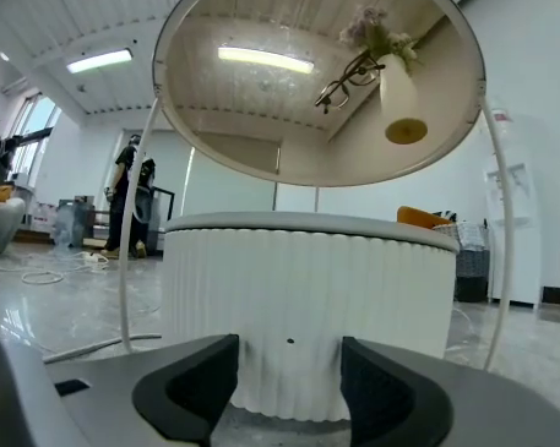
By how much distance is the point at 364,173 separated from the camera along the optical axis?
1.637 feet

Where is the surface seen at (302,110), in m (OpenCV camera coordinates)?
(0.040, -0.217, 0.331)

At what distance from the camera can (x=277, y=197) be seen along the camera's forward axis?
3.460 metres

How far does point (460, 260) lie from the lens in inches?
26.47

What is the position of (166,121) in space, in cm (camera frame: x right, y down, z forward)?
(-229.1, -210.2, 327.2)

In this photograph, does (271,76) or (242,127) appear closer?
(271,76)

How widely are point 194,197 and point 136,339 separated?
11.272 ft

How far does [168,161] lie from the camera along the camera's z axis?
3.326 meters

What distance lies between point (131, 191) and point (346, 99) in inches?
14.72

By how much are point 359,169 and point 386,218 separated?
180.7cm

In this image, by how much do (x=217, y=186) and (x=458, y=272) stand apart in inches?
140.74

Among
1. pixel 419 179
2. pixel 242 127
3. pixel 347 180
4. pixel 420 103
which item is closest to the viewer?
pixel 420 103

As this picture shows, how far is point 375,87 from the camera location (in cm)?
25.1

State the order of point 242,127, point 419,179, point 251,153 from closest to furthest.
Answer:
point 242,127 < point 251,153 < point 419,179

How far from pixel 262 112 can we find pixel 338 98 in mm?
143

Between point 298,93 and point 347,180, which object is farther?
point 347,180

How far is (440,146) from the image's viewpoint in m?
0.309

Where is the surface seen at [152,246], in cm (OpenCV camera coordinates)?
(-192.1, 30.5, 248.4)

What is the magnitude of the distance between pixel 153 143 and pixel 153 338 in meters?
4.263

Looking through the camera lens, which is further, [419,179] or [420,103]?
[419,179]

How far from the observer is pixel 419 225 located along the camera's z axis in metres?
0.987

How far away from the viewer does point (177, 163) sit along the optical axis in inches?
131.77

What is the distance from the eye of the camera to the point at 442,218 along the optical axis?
1.041 m
